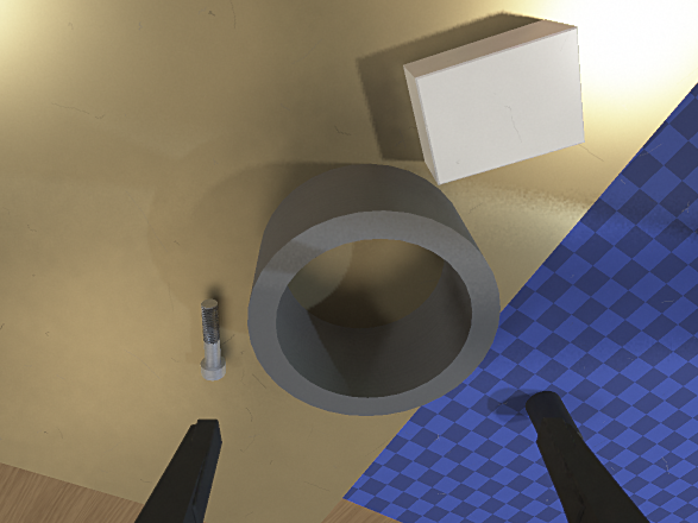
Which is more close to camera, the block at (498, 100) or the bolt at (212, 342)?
The closer one is the block.
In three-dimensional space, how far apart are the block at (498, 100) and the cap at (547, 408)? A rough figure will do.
Roughly 176 mm.
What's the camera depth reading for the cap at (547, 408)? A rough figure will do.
Approximately 278 mm.
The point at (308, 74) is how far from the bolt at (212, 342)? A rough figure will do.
The distance is about 133 mm.
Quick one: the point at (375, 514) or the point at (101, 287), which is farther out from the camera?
My answer is the point at (375, 514).
